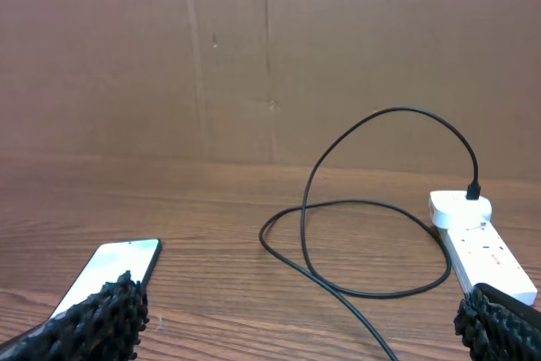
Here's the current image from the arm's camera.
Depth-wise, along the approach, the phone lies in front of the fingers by 0.235 m.
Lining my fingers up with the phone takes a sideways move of 0.228 m left.
